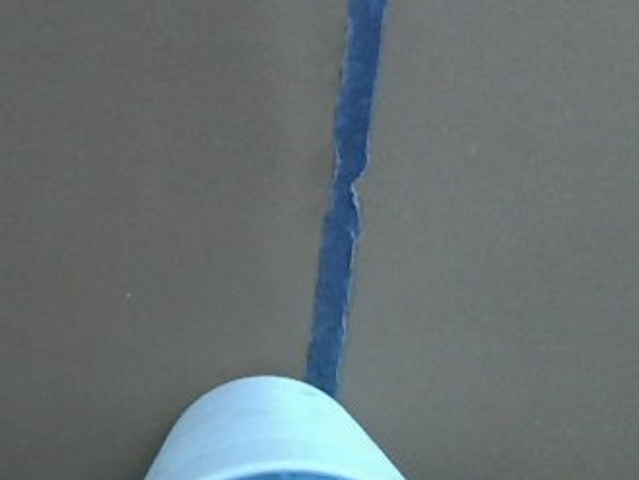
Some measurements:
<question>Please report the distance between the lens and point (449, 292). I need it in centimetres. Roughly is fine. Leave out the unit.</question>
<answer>25</answer>
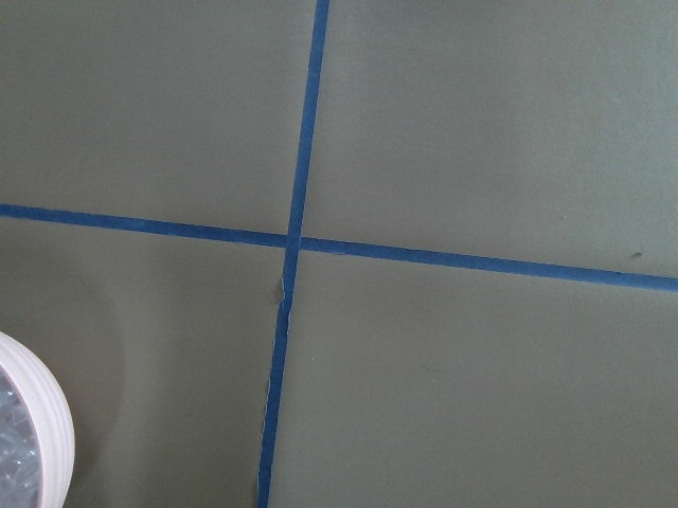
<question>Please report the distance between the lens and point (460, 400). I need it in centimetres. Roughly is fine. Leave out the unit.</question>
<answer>37</answer>
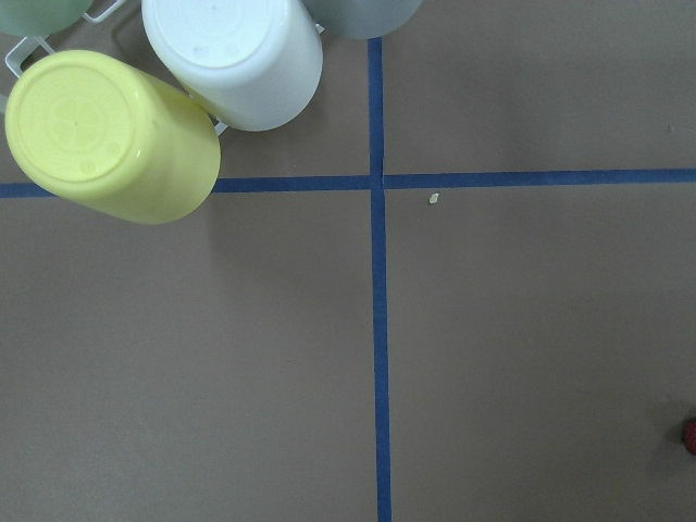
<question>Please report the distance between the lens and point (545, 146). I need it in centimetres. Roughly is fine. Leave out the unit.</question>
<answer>35</answer>
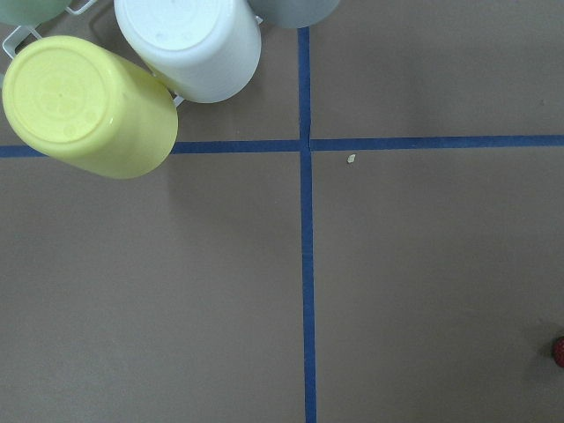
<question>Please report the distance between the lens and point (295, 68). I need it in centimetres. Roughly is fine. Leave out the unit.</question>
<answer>34</answer>
